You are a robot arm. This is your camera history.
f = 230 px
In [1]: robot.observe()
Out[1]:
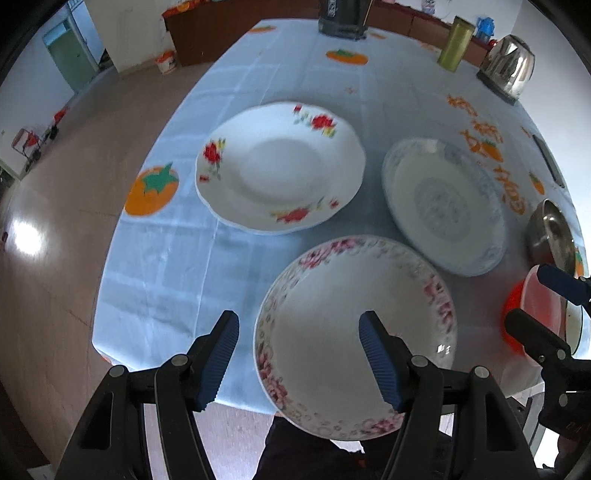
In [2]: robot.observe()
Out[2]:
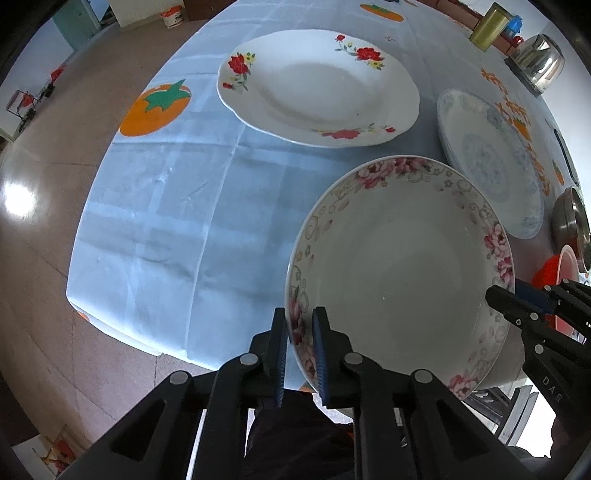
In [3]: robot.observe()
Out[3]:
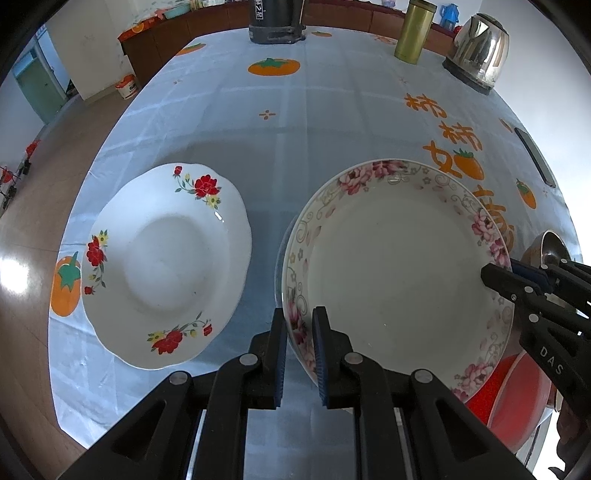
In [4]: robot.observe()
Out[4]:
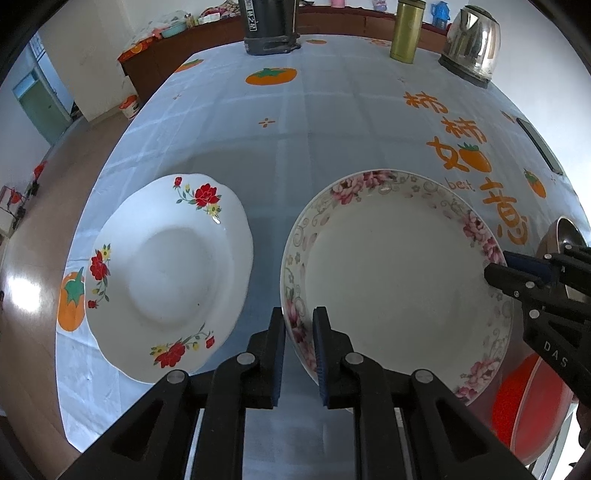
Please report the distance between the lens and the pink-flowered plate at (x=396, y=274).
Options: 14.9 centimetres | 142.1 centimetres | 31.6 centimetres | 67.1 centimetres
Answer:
14.9 centimetres
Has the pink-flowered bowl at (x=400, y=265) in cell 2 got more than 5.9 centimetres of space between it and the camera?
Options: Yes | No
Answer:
Yes
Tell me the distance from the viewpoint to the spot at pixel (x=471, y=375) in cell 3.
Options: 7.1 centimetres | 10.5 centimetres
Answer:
10.5 centimetres
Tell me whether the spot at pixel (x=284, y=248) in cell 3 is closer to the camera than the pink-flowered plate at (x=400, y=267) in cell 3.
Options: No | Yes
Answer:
No
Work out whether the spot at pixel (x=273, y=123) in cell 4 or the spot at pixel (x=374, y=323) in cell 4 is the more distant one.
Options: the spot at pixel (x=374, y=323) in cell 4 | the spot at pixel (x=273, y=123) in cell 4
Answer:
the spot at pixel (x=273, y=123) in cell 4
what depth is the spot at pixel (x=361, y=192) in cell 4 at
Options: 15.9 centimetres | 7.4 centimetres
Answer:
15.9 centimetres
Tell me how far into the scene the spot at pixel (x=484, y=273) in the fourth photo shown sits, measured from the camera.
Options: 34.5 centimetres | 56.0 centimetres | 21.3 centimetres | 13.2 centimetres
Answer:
13.2 centimetres
